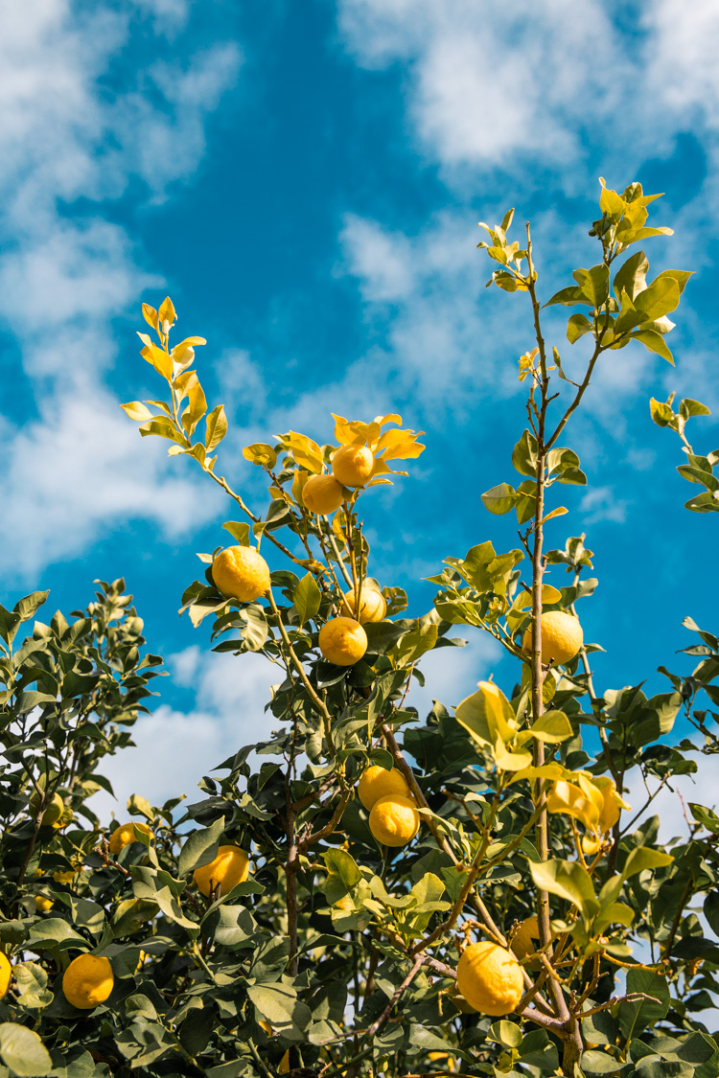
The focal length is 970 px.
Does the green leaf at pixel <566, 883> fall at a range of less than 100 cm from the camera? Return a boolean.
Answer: True
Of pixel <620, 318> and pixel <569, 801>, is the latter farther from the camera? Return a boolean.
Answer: False
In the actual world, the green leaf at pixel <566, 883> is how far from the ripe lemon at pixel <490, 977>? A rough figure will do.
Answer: 21 cm.
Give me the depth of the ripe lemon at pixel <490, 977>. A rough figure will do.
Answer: 95 cm.
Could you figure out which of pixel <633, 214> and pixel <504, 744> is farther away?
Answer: Pixel <633, 214>.
